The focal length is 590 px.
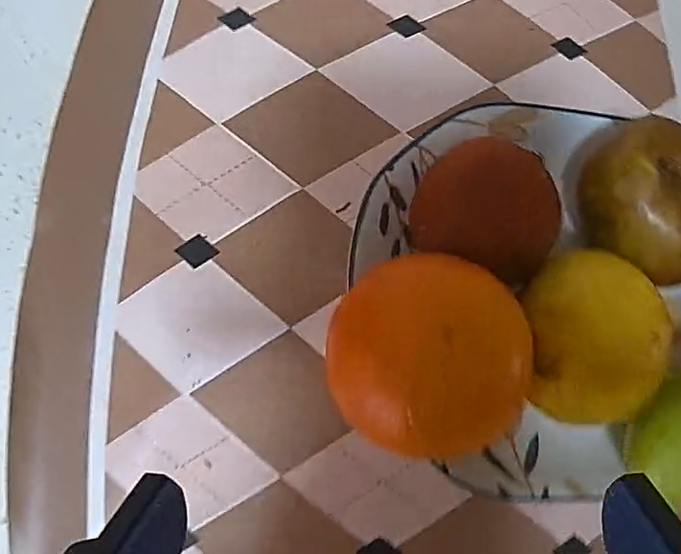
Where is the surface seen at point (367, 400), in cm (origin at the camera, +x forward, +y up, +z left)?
(16.6, -3.5, -0.8)

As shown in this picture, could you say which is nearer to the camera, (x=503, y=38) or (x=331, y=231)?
(x=331, y=231)

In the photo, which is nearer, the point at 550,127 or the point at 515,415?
the point at 515,415

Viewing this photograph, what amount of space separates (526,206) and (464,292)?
0.046 metres

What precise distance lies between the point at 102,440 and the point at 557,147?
232 millimetres

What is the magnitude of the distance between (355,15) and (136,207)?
0.459 ft

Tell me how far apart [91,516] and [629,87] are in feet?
1.076

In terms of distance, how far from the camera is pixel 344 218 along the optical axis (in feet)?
0.820

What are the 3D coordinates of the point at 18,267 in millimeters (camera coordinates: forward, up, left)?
(247, 6, 152)

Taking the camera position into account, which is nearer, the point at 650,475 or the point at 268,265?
the point at 650,475

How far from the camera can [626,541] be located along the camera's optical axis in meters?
0.093

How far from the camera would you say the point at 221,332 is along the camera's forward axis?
0.788ft

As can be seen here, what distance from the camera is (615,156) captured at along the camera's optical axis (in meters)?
0.194

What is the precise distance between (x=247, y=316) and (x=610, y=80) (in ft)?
0.694

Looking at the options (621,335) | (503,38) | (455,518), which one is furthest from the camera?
(503,38)

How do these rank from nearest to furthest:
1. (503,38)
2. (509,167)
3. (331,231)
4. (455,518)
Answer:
(509,167)
(455,518)
(331,231)
(503,38)

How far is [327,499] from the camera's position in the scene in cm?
22.5

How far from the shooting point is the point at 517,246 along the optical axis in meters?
0.190

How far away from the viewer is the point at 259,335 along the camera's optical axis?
0.786 ft

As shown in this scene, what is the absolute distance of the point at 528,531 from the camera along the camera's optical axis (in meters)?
0.221

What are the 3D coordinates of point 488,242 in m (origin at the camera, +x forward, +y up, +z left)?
(0.190, 0.012, -0.049)

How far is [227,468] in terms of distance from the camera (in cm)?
22.8

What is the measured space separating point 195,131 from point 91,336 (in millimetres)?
103
